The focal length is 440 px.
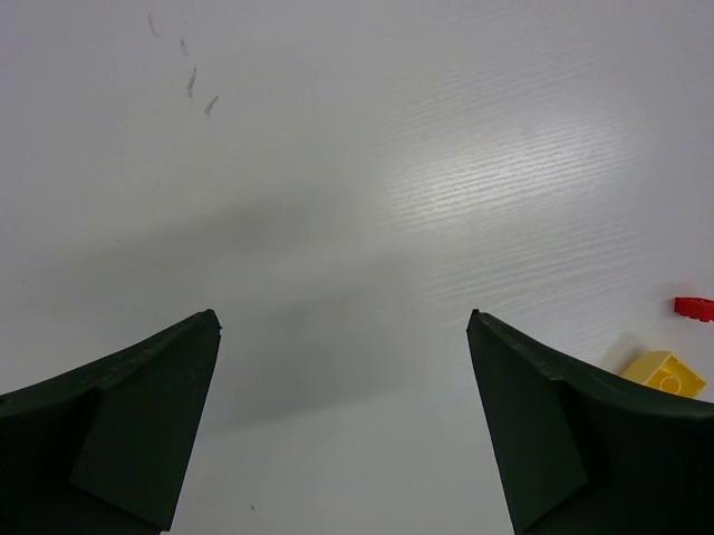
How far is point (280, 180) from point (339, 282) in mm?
72

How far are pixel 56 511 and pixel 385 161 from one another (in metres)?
0.229

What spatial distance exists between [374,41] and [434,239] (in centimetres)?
12.2

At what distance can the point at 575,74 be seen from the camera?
0.259 m

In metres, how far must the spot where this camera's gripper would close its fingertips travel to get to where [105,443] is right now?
0.079

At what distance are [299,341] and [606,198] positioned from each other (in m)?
0.210

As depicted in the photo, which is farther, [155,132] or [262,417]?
[262,417]

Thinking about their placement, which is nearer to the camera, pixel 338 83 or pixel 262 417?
pixel 338 83

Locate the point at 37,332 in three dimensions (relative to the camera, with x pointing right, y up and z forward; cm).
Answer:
(-20.6, -4.1, 27.5)

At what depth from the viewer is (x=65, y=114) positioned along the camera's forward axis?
26.0 cm

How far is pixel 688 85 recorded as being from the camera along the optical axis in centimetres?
26.0

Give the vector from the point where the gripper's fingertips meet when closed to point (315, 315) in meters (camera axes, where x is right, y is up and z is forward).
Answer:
(-0.022, -0.012, 0.126)

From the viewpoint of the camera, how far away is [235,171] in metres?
0.265

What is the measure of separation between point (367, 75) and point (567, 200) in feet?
0.470

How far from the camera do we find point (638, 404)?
0.070m

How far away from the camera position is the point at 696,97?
261mm

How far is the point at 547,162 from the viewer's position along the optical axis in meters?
0.265

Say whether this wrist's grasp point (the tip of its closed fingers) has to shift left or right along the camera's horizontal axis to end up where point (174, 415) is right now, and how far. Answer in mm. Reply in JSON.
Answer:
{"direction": "left", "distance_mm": 43}

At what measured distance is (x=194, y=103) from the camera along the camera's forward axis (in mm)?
260

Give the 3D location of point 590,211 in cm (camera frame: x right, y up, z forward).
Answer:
(14.2, 3.5, 26.9)

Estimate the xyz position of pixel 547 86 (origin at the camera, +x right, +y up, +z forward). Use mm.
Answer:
(111, 109, 260)

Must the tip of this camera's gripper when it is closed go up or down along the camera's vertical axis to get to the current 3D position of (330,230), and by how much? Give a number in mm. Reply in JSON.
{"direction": "up", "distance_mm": 42}

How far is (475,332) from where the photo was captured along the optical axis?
0.142 meters

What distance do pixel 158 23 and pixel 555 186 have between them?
0.256 metres
